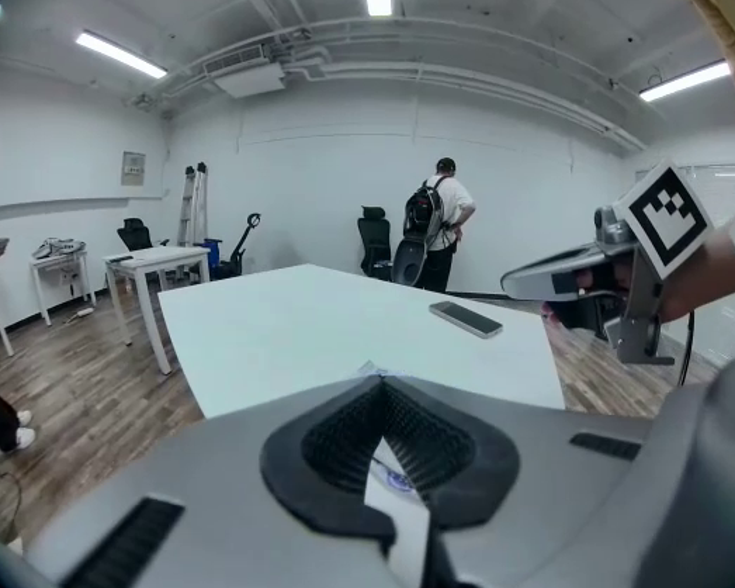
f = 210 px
Q: Does the camera see the spot at pixel column 363, row 79 at a greater distance than the spot at pixel column 439, row 80?
A: Yes.
Q: how far is the spot at pixel column 380, row 246 from the spot at pixel column 363, row 79 in real life
Tell me briefly.
A: Roughly 2.44 metres in a straight line.
Q: how far between the spot at pixel column 349, row 231 and the spot at pixel column 366, row 107
Tell me briefly.
A: About 1.75 metres.
